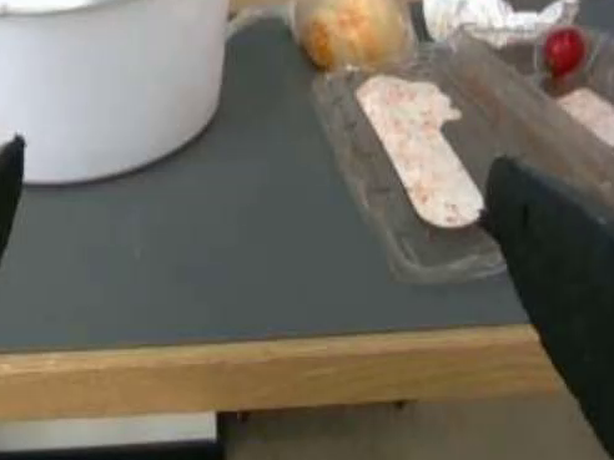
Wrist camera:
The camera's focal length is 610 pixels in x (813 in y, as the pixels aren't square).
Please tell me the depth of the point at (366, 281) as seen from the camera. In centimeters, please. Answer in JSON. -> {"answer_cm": 28.5}
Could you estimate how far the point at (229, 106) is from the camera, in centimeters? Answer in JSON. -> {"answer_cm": 41.9}
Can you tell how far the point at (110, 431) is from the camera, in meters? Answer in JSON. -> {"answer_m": 1.187}
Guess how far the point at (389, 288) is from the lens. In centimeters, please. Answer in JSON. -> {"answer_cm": 28.2}
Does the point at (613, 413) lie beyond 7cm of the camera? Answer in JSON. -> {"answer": true}
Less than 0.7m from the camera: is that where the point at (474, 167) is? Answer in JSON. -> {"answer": true}
